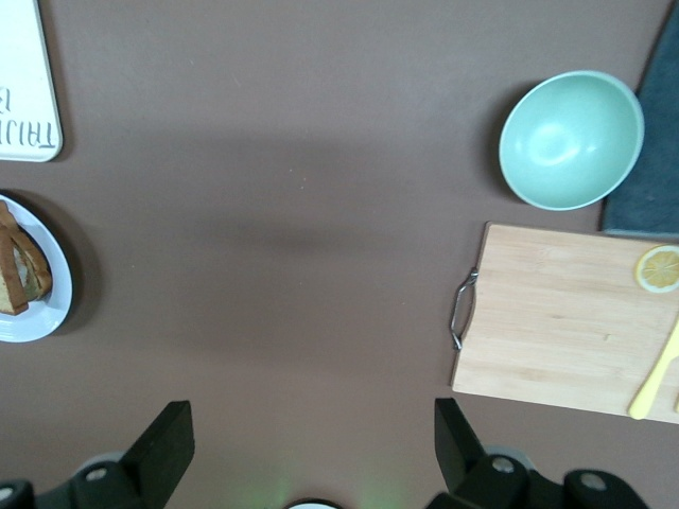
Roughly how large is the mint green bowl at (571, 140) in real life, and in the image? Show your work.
Actual size ~ 13.1 cm
Opposite edges: (526, 95), (617, 185)
Size in the image = sqrt((617 - 526)**2 + (185 - 95)**2) = 128 px
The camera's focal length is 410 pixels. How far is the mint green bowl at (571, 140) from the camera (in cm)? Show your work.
Depth = focal length * actual size / size in the image = 410 * 13.1 / 128 = 42.0 cm
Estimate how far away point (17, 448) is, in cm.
69.4
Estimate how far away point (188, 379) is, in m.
0.61
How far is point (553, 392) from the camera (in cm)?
54.2
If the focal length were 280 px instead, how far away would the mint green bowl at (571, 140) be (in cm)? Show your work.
Depth = focal length * actual size / size in the image = 280 * 13.1 / 128 = 28.7 cm
